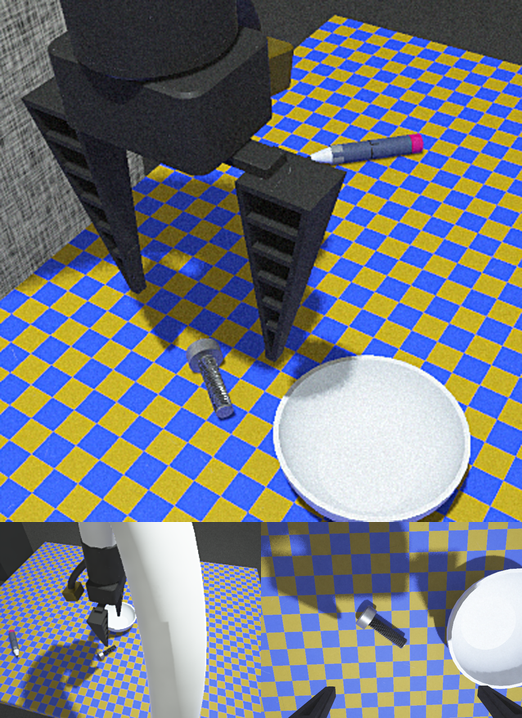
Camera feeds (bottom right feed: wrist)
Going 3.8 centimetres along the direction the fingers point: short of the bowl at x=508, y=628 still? Yep
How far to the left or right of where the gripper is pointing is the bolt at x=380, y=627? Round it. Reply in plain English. The off-center distance of the bolt at x=380, y=627 from the gripper centerline is 2 centimetres left.
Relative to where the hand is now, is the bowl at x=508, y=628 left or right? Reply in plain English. Relative to the end effector, the bowl at x=508, y=628 falls on the right.
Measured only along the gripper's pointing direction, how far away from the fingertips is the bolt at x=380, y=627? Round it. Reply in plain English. Only counting the approach direction, the bolt at x=380, y=627 is forward of the fingertip plane by 8 centimetres.
